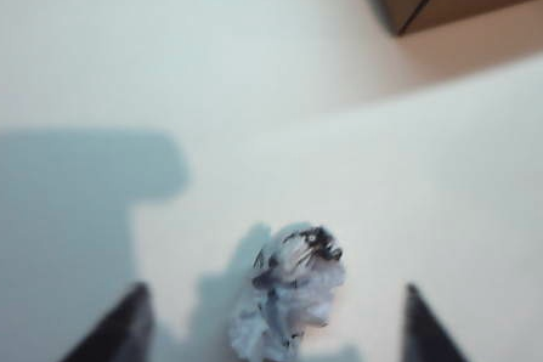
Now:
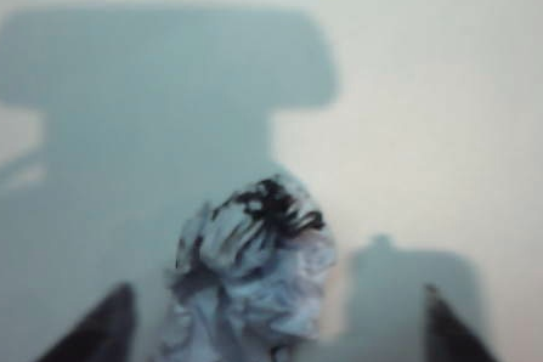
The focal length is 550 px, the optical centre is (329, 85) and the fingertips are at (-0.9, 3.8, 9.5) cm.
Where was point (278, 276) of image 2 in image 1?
[312, 284]
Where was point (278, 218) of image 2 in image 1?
[320, 249]
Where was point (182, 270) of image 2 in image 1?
[263, 269]
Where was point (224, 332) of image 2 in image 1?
[271, 316]
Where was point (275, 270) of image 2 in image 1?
[309, 281]
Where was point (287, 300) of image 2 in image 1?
[318, 297]
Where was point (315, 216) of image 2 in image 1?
[339, 252]
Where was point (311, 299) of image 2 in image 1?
[327, 302]
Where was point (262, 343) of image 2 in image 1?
[293, 326]
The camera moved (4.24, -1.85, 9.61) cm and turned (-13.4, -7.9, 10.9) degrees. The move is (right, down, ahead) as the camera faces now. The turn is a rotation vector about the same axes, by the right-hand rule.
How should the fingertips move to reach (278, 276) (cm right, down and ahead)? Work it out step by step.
Same point in image 1: (312, 284)
Lens distortion: small
With the camera's turn undone = (312, 284) rotated by (13.4, 7.9, -10.9) degrees = (411, 142)
Parallax in y = 142 - 276 = -134 px
Pixels from centre = 142 - 85 = 57 px
Depth = (focal length · move down - pixels from centre · move ahead) / parallax = (550 · (-1.85) - 57 · 9.61) / (-134) = (-1017.5 - 547.77) / (-134) = -1565.27 / (-134) = 11.7 cm
Right of the camera = (x - centre x) · depth / focal length = (278 - 329) · 11.7 / 550 = -1.1 cm
Down from the camera = (y - centre y) · depth / focal length = (276 - 85) · 11.7 / 550 = 4.1 cm
From the fingertips = (right, down, depth) - fingertips = (-1.1, 4.1, 11.7) - (-0.9, 3.8, 9.5) = (-0.2, 0.3, 2.2) cm
Between the fingers? no
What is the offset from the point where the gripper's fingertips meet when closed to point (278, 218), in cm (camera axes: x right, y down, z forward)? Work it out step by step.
Same point in image 1: (320, 249)
Lens distortion: small
With the camera's turn undone = (320, 249) rotated by (13.4, 7.9, -10.9) degrees = (413, 109)
Parallax in x = 413 - 278 = 135 px
Pixels from centre = 413 - 329 = 84 px
Depth = (focal length · move right - pixels from centre · move ahead) / parallax = (550 · 4.24 - 84 · 9.61) / 135 = (2332 - 807.24) / 135 = 1524.76 / 135 = 11.3 cm
Right of the camera = (x - centre x) · depth / focal length = (278 - 329) · 11.3 / 550 = -1.0 cm
Down from the camera = (y - centre y) · depth / focal length = (218 - 85) · 11.3 / 550 = 2.7 cm
From the fingertips = (right, down, depth) - fingertips = (-1.0, 2.7, 11.3) - (-0.9, 3.8, 9.5) = (-0.1, -1.1, 1.8) cm
Between the fingers? no
